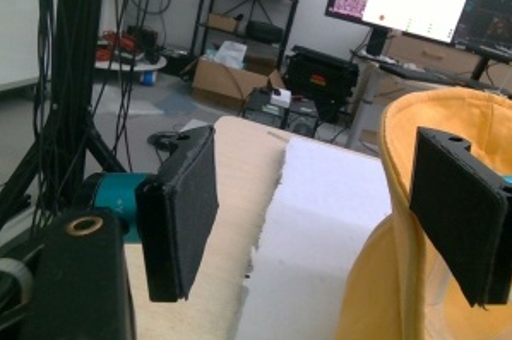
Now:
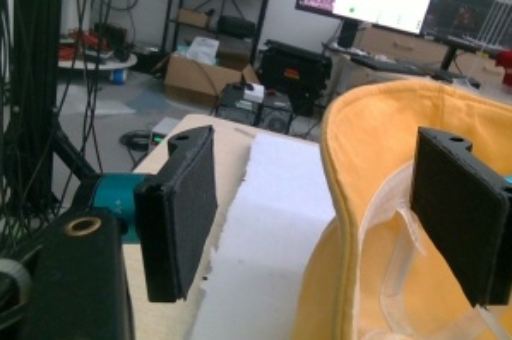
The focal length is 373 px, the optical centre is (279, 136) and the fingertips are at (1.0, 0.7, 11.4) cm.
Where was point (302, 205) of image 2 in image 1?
[337, 209]
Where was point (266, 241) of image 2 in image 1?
[304, 243]
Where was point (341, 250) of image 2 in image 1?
[400, 252]
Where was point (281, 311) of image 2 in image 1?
[322, 313]
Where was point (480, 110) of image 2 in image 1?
out of view
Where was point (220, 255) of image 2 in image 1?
[260, 254]
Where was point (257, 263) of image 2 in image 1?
[296, 265]
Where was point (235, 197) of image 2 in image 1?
[272, 199]
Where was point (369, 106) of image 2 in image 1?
[419, 113]
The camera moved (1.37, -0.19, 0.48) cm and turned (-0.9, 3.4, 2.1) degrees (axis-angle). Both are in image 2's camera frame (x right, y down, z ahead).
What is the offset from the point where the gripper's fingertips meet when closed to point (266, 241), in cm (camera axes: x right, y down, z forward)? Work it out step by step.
Same point in image 1: (304, 243)
Lens distortion: small
Without the rotation = (304, 243) rotated by (0.9, -3.4, -2.1) degrees = (286, 236)
Parallax in x = 286 - 266 = 20 px
Pixels from centre = 286 - 279 = 7 px
Depth = (focal length * move right - pixels from centre * move ahead) / parallax = (373 * 1.37 - 7 * 0.48) / 20 = (511.01 - 3.36) / 20 = 507.65 / 20 = 25.4 cm
Right of the camera = (x - centre x) * depth / focal length = (266 - 279) * 25.4 / 373 = -0.9 cm
Down from the camera = (y - centre y) * depth / focal length = (241 - 136) * 25.4 / 373 = 7.2 cm
From the fingertips = (right, down, depth) - fingertips = (-0.9, 7.2, 25.4) - (1.0, 0.7, 11.4) = (-1.9, 6.5, 14.0) cm
Would closing now pinch that exact spot? no
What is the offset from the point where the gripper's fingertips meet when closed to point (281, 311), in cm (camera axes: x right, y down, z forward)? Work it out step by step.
Same point in image 1: (322, 313)
Lens distortion: small
Without the rotation = (322, 313) rotated by (0.9, -3.4, -2.1) degrees = (306, 304)
Parallax in x = 306 - 281 = 25 px
Pixels from centre = 306 - 279 = 27 px
Depth = (focal length * move right - pixels from centre * move ahead) / parallax = (373 * 1.37 - 27 * 0.48) / 25 = (511.01 - 12.96) / 25 = 498.05 / 25 = 19.9 cm
Right of the camera = (x - centre x) * depth / focal length = (281 - 279) * 19.9 / 373 = 0.1 cm
Down from the camera = (y - centre y) * depth / focal length = (311 - 136) * 19.9 / 373 = 9.3 cm
From the fingertips = (right, down, depth) - fingertips = (0.1, 9.3, 19.9) - (1.0, 0.7, 11.4) = (-0.9, 8.6, 8.5) cm
Would closing now pinch that exact spot? no
